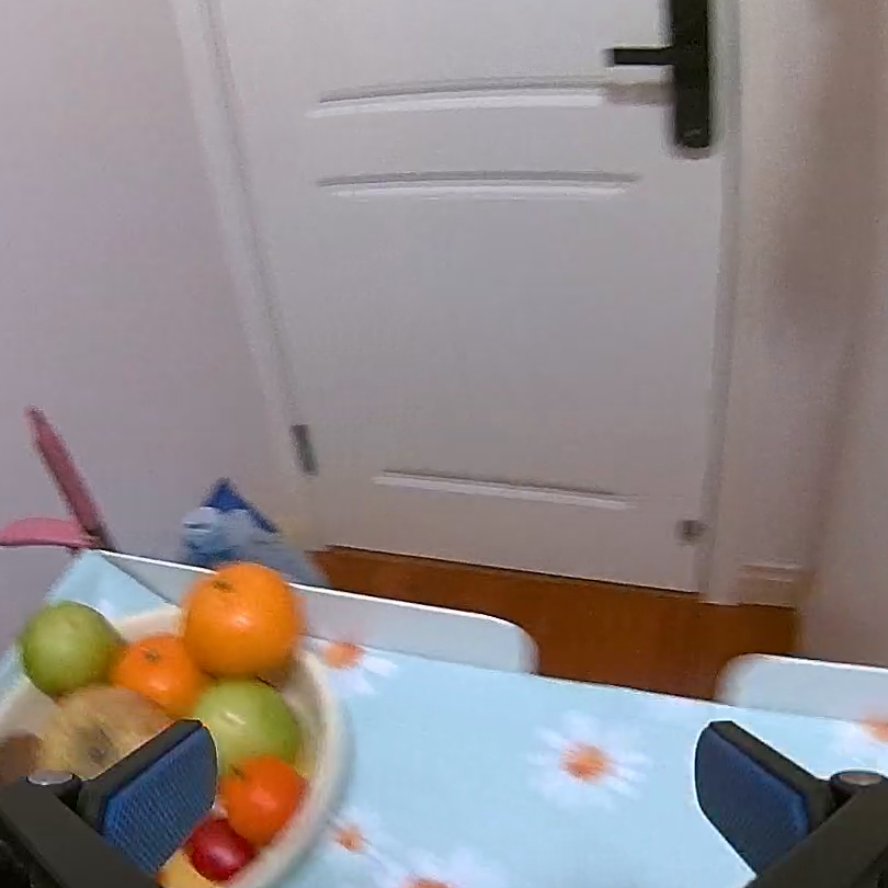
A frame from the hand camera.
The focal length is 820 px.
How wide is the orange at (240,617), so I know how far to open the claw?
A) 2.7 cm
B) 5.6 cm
B
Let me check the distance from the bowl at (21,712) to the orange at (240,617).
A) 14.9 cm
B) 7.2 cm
A
